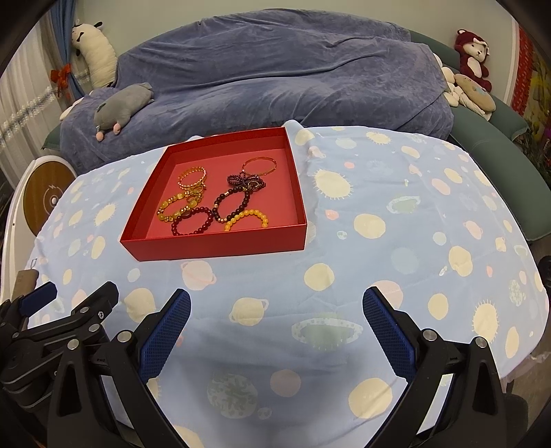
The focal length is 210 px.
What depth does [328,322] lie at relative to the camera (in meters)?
0.205

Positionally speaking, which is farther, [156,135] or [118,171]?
[156,135]

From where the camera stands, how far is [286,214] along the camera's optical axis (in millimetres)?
297

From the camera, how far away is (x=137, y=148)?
32.38 inches

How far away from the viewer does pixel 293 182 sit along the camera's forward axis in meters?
0.300

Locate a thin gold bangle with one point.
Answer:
[259,165]

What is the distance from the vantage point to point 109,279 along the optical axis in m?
0.246

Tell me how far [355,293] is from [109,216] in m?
0.448

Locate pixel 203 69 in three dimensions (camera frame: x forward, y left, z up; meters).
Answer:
(0.938, 0.434, 0.959)

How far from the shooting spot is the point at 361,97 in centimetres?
76.5

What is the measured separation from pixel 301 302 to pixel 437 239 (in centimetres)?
22.5

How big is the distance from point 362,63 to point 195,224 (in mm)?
1258

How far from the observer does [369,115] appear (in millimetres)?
785

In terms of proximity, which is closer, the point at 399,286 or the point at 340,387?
the point at 340,387

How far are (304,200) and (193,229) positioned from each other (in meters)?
0.168

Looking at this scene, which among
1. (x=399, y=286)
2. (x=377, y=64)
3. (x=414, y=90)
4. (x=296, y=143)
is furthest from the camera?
(x=377, y=64)

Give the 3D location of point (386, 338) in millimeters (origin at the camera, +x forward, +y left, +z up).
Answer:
(81, -51, -49)

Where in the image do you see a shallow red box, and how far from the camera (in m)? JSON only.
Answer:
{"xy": [220, 246], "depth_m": 0.243}

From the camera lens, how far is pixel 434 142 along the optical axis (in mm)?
427
